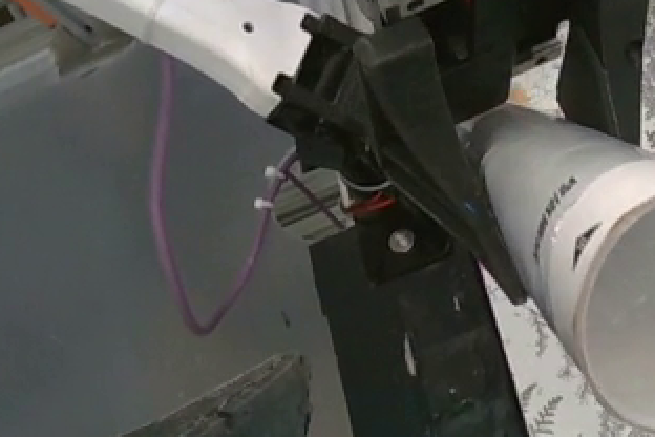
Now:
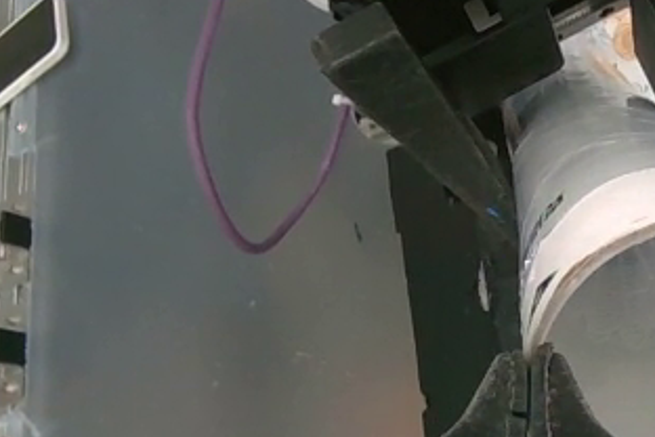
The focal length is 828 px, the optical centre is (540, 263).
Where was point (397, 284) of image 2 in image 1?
[327, 362]
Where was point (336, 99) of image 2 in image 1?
[258, 202]
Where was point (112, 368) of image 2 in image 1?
out of view
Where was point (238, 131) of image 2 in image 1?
[157, 238]
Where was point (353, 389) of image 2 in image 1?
out of view
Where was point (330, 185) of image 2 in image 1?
[255, 280]
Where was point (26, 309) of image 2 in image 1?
out of view
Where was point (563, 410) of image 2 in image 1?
on the gripper
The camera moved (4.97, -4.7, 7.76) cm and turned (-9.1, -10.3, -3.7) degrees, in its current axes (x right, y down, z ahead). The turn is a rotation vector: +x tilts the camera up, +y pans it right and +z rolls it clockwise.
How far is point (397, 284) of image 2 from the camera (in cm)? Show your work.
Same point in image 1: (327, 362)
Lens distortion: small
With the camera's turn undone = (327, 362) rotated by (9.1, 10.3, 3.7) degrees = (480, 220)
Disparity in x = 480 - 397 = 83 px
Pixels from centre = 480 - 540 = -60 px
Depth = (focal length · move right - pixels from centre · move ahead) / disparity = (828 · 4.97 - (-60) · 7.76) / 83 = (4115.16 - (-465.6)) / 83 = 4580.76 / 83 = 55.2 cm
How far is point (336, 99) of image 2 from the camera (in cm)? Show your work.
Same point in image 1: (258, 202)
Lens distortion: small
With the camera's turn undone = (258, 202) rotated by (9.1, 10.3, 3.7) degrees = (420, 59)
Disparity in x = 420 - 336 = 84 px
Pixels from centre = 420 - 540 = -120 px
Depth = (focal length · move right - pixels from centre · move ahead) / disparity = (828 · 4.97 - (-120) · 7.76) / 84 = (4115.16 - (-931.2)) / 84 = 5046.36 / 84 = 60.1 cm
